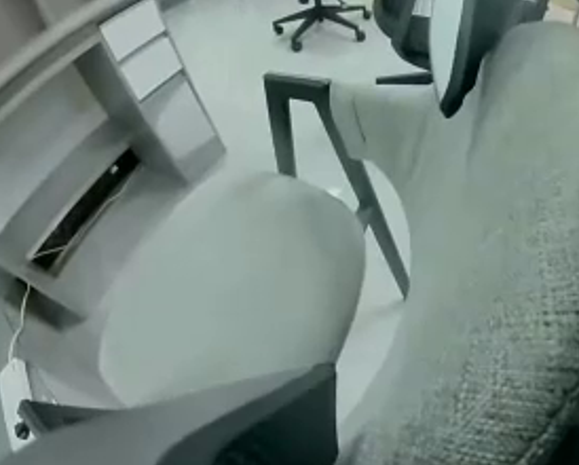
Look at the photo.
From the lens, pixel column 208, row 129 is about 1.11 meters away.
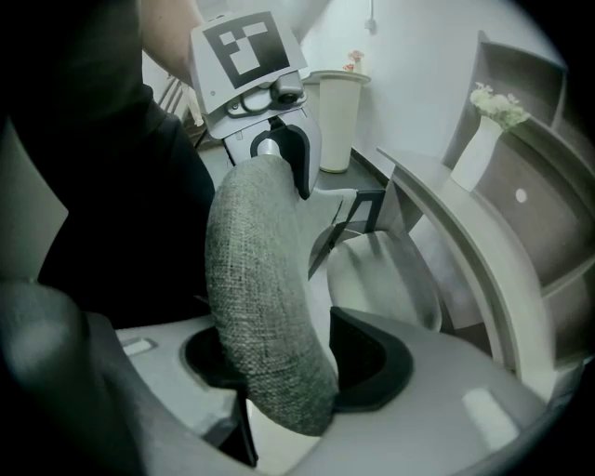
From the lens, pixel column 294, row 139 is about 0.15 meters away.
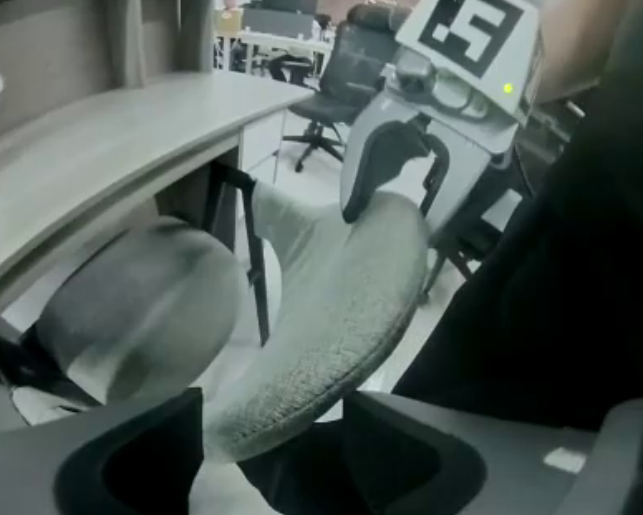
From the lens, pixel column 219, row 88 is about 0.50 meters away.
